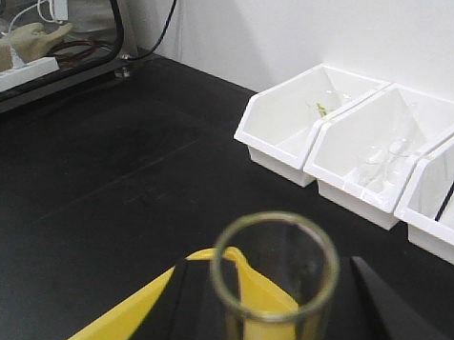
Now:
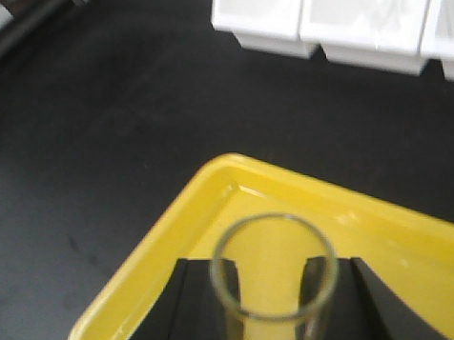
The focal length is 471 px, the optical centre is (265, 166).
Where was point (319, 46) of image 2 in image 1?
[315, 179]
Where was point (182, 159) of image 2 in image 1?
[175, 238]
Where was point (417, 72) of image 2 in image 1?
[387, 227]
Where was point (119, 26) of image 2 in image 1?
[150, 107]
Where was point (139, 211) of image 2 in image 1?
[124, 273]
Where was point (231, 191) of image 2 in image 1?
hidden
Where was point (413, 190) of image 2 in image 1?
hidden
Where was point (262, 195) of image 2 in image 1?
hidden
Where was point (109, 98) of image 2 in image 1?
[124, 166]
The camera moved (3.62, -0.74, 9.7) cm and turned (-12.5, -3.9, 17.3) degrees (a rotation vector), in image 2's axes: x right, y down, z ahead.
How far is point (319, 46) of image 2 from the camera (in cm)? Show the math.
Same point in image 1: (315, 179)
Lens distortion: small
Corrected for the turn = (315, 179) rotated by (12.5, 3.9, -17.3) degrees = (335, 55)
Shift in x = 335 − 319 = 16 px
Pixels from centre = 335 − 265 = 70 px
Depth = (focal length × move right − pixels from centre × move ahead) ÷ shift = (471 × 3.62 − 70 × 9.7) ÷ 16 = (1705.02 − 679) ÷ 16 = 1026.02 ÷ 16 = 64.1 cm
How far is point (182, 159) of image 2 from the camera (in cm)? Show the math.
Same point in image 1: (175, 238)
Lens distortion: small
Corrected for the turn = (175, 238) rotated by (12.5, 3.9, -17.3) degrees = (218, 154)
Shift in x = 218 − 182 = 36 px
Pixels from centre = 218 − 265 = -47 px
Depth = (focal length × move right − pixels from centre × move ahead) ÷ shift = (471 × 3.62 − (-47) × 9.7) ÷ 36 = (1705.02 − (-455.9)) ÷ 36 = 2160.92 ÷ 36 = 60.0 cm
